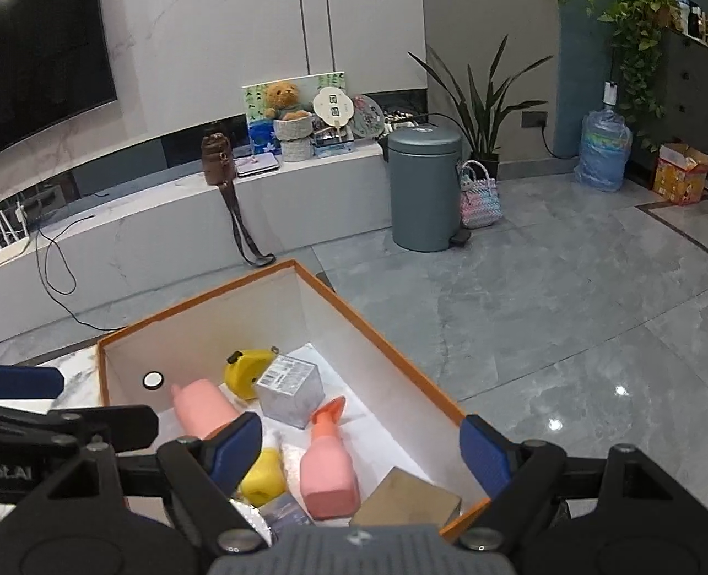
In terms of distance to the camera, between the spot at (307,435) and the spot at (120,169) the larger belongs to the spot at (120,169).
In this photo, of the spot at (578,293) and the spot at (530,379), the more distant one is the spot at (578,293).
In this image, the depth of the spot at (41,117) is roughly 104.9 centimetres.
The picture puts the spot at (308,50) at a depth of 136.2 centimetres.
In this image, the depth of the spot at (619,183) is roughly 182.2 centimetres.
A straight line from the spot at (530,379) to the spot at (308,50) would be 132.6 centimetres long.
